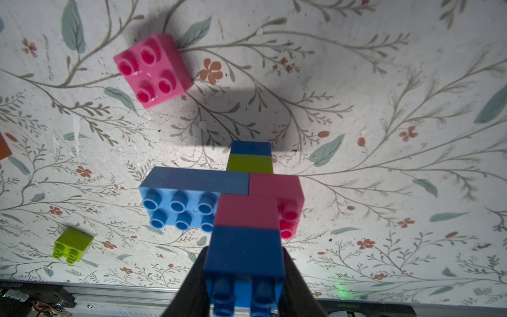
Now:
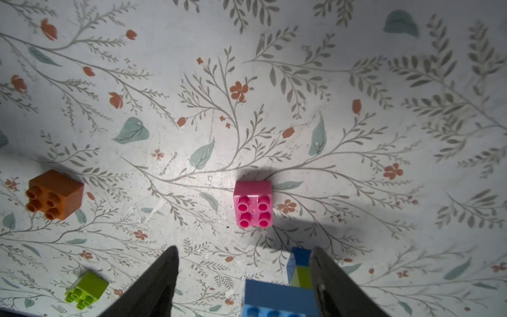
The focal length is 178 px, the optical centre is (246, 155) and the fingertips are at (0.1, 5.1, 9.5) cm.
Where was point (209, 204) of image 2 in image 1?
[123, 104]
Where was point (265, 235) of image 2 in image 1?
[206, 128]
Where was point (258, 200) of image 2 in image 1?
[139, 48]
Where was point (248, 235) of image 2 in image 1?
[188, 135]
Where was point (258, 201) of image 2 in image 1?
[139, 50]
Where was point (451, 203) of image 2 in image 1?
out of view
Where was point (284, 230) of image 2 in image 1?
[224, 113]
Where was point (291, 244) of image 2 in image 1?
[242, 132]
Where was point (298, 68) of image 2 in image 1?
out of view
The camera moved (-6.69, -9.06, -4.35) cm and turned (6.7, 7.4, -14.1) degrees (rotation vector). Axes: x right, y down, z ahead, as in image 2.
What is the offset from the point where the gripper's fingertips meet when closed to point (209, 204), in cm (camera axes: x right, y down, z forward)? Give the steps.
In image 1: (123, 104)
Lens distortion: small
Without the rotation = (123, 104) rotated by (-6.7, -7.4, 14.1) degrees = (107, 89)
Disparity in y = 89 − 204 = -115 px
Pixels from centre = 89 − 155 = -66 px
Depth = (focal length × move down − pixels from centre × move ahead) ÷ disparity = (178 × (-9.06) − (-66) × (-4.35)) ÷ (-115) = (-1612.68 − 287.1) ÷ (-115) = -1899.78 ÷ (-115) = 16.5 cm
Right of the camera ≈ -3.4 cm
Down from the camera ≈ 4.3 cm
Offset = (right, down, depth) − fingertips = (-3.4, 4.3, 16.5) − (0.1, 5.1, 9.5) = (-3.5, -0.8, 7.0) cm
Would the fingertips close on that exact spot? no
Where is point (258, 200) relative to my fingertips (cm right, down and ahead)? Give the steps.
In image 1: (139, 48)
Lens distortion: small
Without the rotation = (139, 48) rotated by (-6.7, -7.4, 14.1) degrees = (143, 42)
Disparity in y = 42 − 200 = -158 px
Pixels from centre = 42 − 155 = -113 px
Depth = (focal length × move down − pixels from centre × move ahead) ÷ disparity = (178 × (-9.06) − (-113) × (-4.35)) ÷ (-158) = (-1612.68 − 491.55) ÷ (-158) = -2104.23 ÷ (-158) = 13.3 cm
Right of the camera ≈ 0.9 cm
Down from the camera ≈ 3.1 cm
Offset = (right, down, depth) − fingertips = (0.9, 3.1, 13.3) − (0.1, 5.1, 9.5) = (0.8, -2.0, 3.8) cm
Would the fingertips close on that exact spot? no
